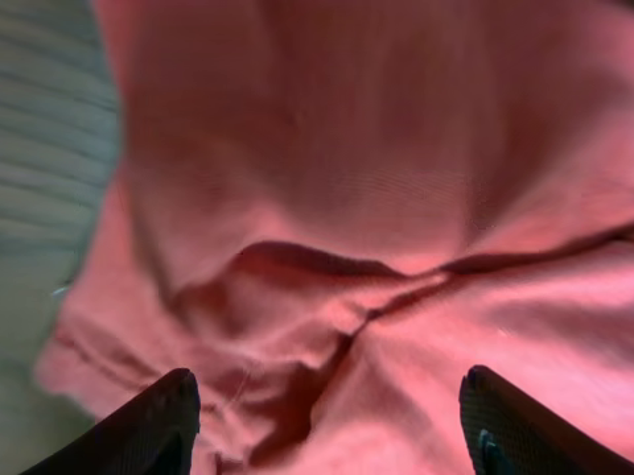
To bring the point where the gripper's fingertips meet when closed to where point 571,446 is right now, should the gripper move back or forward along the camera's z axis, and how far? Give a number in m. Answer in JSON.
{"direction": "back", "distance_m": 0.037}

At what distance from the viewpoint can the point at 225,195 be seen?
0.372 feet

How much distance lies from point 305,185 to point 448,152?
0.038 m

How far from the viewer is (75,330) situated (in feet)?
0.453

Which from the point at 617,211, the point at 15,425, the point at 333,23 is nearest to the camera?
the point at 333,23

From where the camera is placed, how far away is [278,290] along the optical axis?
0.403 feet

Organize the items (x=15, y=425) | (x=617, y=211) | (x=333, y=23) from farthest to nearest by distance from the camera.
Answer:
(x=15, y=425)
(x=617, y=211)
(x=333, y=23)

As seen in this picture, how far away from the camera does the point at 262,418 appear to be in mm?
141

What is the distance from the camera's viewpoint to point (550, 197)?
11.7cm

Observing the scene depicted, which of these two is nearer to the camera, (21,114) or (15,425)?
(21,114)

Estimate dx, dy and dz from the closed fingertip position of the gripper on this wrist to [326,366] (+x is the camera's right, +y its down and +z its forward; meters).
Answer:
(0.001, 0.007, 0.042)

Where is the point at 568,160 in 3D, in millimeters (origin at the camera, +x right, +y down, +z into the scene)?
(68, -21, 113)

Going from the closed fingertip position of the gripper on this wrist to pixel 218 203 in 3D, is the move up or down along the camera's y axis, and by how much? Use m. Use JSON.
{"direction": "up", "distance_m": 0.043}

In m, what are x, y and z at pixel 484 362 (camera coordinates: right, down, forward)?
(0.055, 0.041, 0.138)

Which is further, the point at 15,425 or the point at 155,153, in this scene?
the point at 15,425

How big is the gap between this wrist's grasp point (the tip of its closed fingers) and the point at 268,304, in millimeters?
35

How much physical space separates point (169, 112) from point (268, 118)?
0.96 inches

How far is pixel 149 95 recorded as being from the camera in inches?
4.15

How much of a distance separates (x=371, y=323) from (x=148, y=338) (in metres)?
0.070

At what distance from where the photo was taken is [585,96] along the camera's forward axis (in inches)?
4.26

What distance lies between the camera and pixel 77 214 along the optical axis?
0.120 metres

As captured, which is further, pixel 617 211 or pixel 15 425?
pixel 15 425

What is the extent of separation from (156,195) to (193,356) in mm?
52

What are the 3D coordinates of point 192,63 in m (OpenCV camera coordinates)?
(-0.030, -0.041, 0.102)

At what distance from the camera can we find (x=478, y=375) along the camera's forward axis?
0.087m

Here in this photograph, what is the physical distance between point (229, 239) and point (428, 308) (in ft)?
0.204

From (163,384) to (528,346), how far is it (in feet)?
0.365
